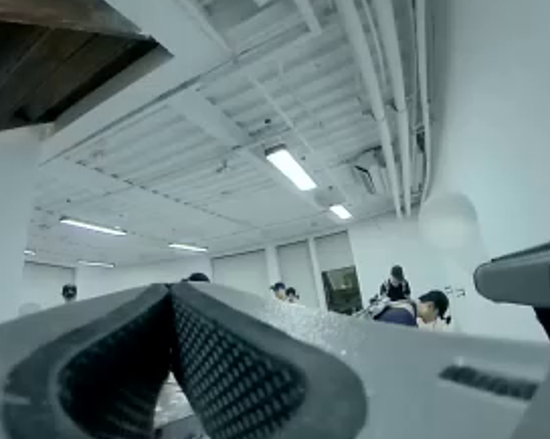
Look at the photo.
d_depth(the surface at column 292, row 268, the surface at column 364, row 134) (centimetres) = 303
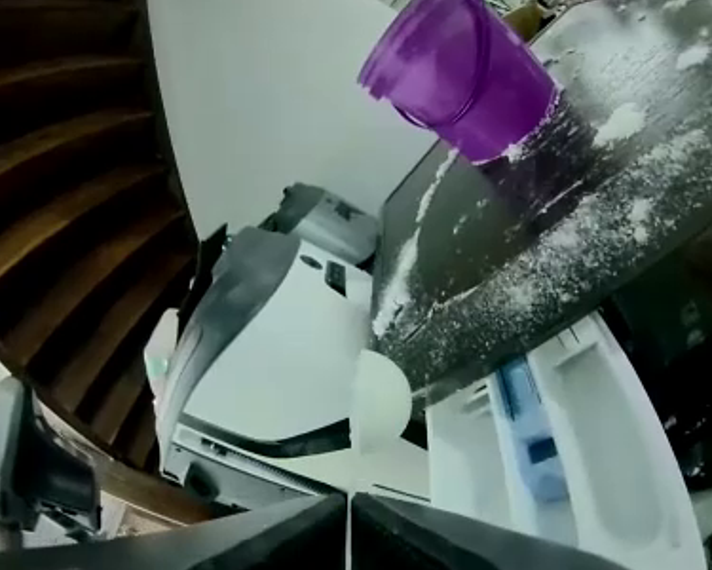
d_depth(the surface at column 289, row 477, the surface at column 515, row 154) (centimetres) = 23
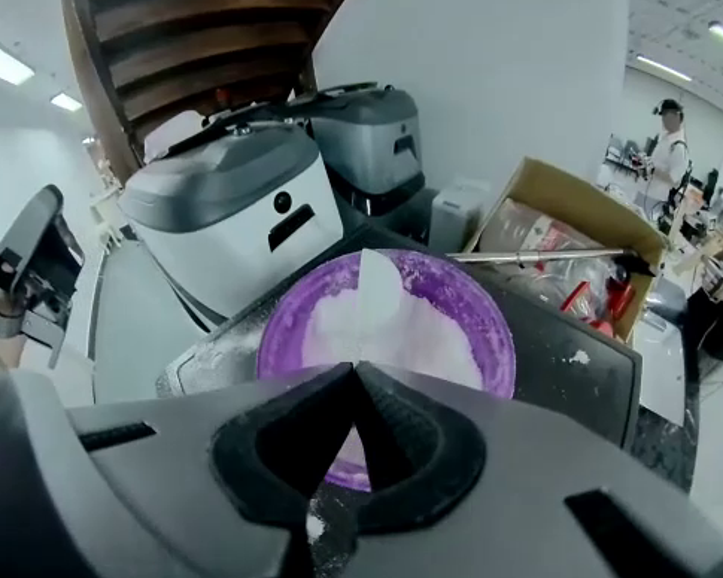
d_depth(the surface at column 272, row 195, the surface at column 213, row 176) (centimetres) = 11
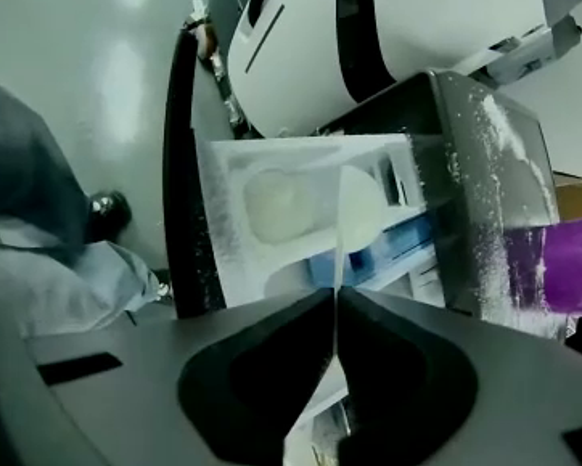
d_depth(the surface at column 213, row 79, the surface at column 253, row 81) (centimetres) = 21
